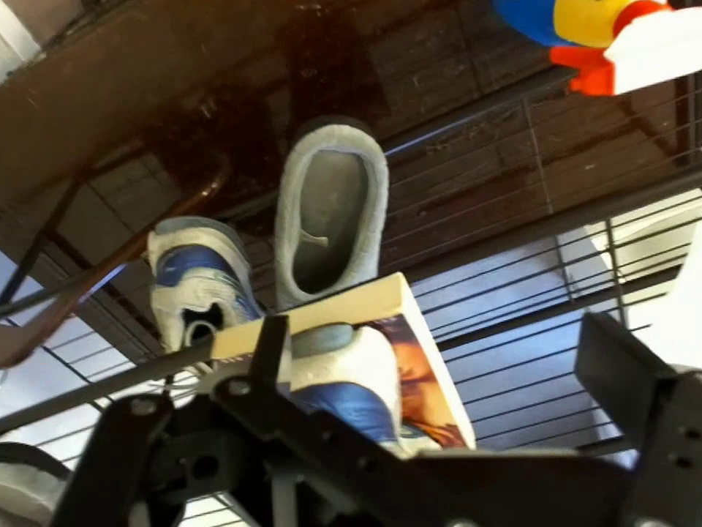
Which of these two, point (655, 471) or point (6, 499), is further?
point (6, 499)

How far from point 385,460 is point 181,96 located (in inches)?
22.66

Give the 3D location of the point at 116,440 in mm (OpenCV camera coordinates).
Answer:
(-43, 32, 96)

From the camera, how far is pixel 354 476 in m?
0.082

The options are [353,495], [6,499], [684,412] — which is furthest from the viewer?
[6,499]

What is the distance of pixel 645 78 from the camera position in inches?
12.82

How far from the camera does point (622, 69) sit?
32.1cm

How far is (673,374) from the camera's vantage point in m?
0.126

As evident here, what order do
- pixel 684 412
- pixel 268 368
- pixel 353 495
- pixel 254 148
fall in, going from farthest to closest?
1. pixel 254 148
2. pixel 268 368
3. pixel 684 412
4. pixel 353 495

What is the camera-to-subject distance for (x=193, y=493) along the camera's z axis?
0.112 metres

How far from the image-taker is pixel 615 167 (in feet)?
2.251

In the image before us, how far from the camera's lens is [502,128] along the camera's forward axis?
0.639 meters

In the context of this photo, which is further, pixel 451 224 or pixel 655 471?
pixel 451 224

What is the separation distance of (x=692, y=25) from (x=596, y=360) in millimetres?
266

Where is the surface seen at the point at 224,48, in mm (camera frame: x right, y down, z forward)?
(-132, -223, 555)

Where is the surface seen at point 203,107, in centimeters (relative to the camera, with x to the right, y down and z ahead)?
(-16.4, -17.4, 59.4)

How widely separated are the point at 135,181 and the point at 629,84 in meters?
0.535

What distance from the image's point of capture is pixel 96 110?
0.587 meters

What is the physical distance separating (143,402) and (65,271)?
2.323ft

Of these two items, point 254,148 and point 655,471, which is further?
point 254,148

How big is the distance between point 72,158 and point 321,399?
0.490 meters

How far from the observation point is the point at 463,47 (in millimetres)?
569

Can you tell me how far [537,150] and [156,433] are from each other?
2.125 feet
